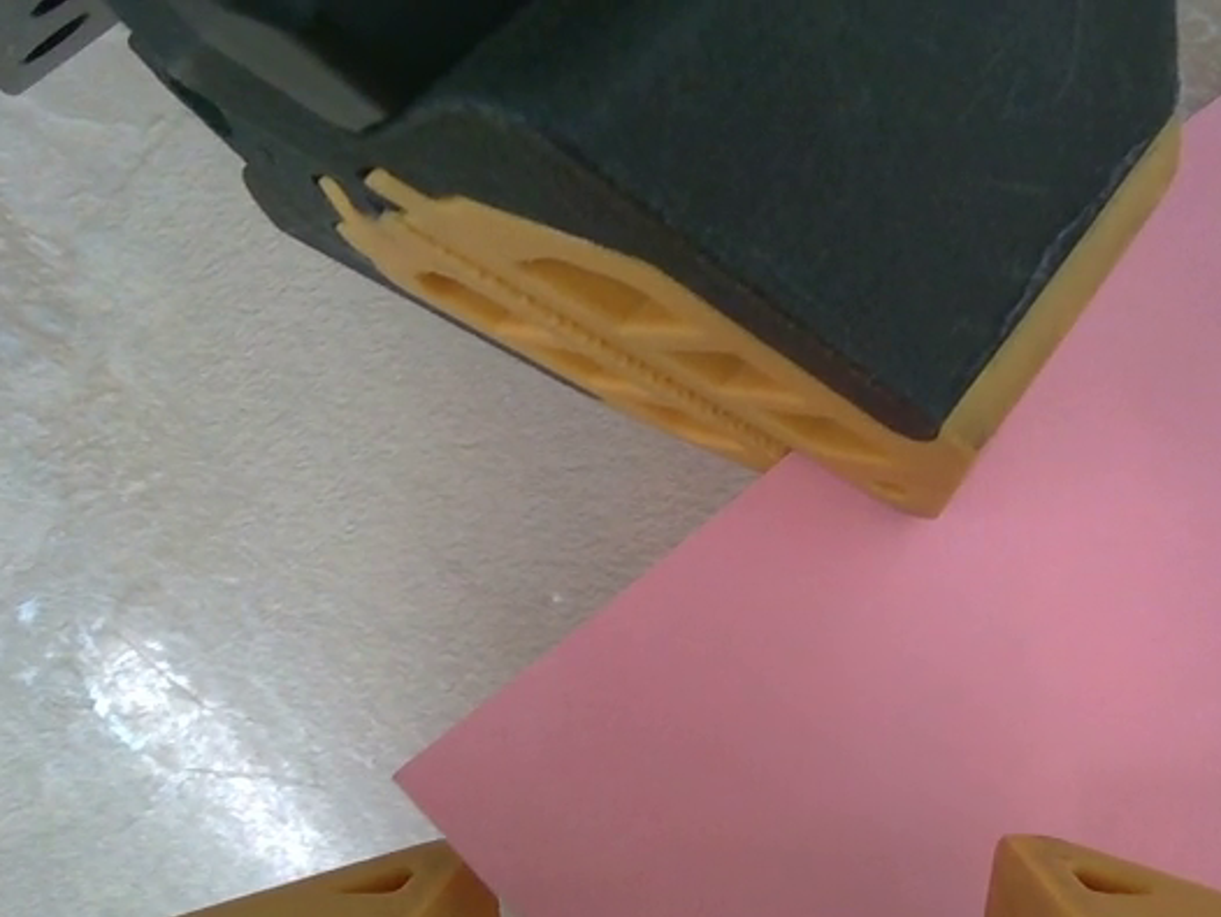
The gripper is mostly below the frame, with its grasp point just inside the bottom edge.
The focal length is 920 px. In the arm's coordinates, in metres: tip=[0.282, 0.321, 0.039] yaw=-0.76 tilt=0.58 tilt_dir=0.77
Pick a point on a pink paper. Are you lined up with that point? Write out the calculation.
Pink paper: pixel (1185, 641)
Where the gripper would land: (743, 869)
Error right in the picture ≈ 0.056 m
Error up in the picture ≈ 0.024 m
Picture right, in the arm's axes = (cos(yaw), sin(yaw)) = (cos(-0.76), sin(-0.76)) = (0.725, -0.689)
Picture up, in the arm's axes = (-sin(yaw), cos(yaw)) = (0.689, 0.725)
Move = error right × picture right + error up × picture up = 0.056 × (0.725, -0.689) + 0.024 × (0.689, 0.725) = (0.057, -0.021) m
Target = tip + move = (0.282, 0.321) + (0.057, -0.021) = (0.339, 0.300) m
Distance to move = √(0.057² + (-0.021)²) = 0.061 m
Lined up (within 0.02 m)? 0.061 ≥ 0.02, so no
